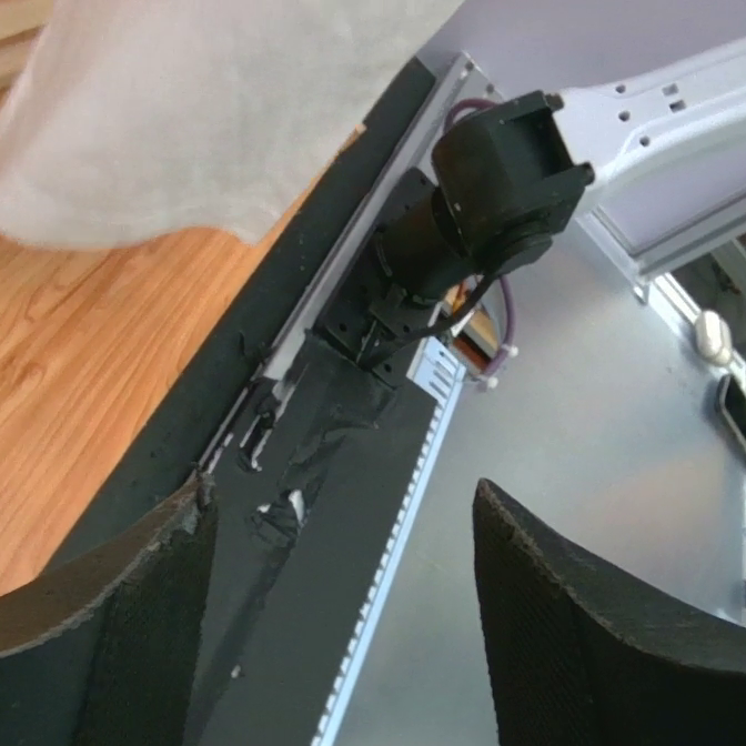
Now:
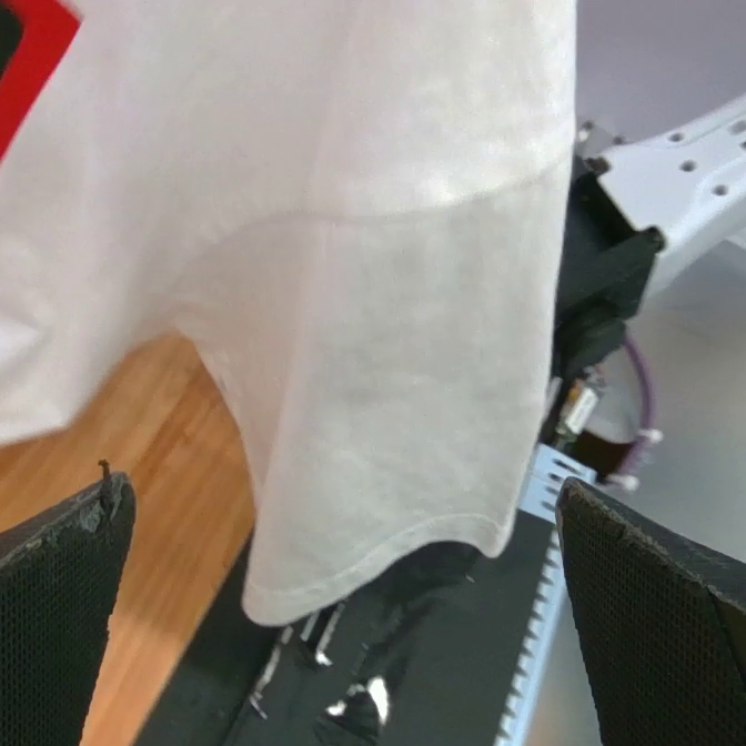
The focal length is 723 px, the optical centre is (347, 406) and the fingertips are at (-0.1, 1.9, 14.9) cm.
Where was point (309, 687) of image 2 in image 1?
[244, 486]
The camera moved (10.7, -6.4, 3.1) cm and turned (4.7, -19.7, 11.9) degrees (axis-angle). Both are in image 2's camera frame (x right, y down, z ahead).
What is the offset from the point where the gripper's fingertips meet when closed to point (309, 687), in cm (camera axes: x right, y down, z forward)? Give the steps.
In image 1: (244, 486)
Lens distortion: small
Corrected for the turn = (244, 486) rotated by (-4.7, 19.7, -11.9) degrees = (520, 542)
Shift in x = 520 - 309 = 211 px
Pixels from centre = 520 - 347 = 173 px
Depth = (focal length * move right - pixels from centre * move ahead) / shift = (723 * 10.7 - 173 * 3.1) / 211 = (7736.1 - 536.3) / 211 = 7199.8 / 211 = 34.1 cm
Right of the camera = (x - centre x) * depth / focal length = (309 - 347) * 34.1 / 723 = -1.8 cm
Down from the camera = (y - centre y) * depth / focal length = (687 - 406) * 34.1 / 723 = 13.3 cm
Offset = (right, down, depth) - fingertips = (-1.8, 13.3, 34.1) - (-0.1, 1.9, 14.9) = (-1.7, 11.4, 19.2) cm
Is that point where the fingertips would close? no
